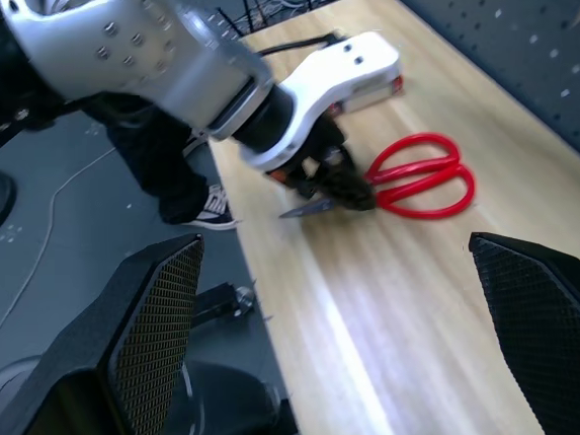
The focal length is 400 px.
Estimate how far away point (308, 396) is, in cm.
26.0
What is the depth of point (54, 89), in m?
0.201
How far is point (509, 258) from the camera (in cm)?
8.6
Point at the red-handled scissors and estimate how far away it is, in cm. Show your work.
Location: (444, 168)
Opposite edges: (377, 199), (460, 163)
Apparent span = √((460 − 377)² + (199 − 163)²) = 90 px
Real span ≈ 7.6 cm
Distance = focal length × real span / apparent span = 400 × 7.6 / 90 = 33.8 cm
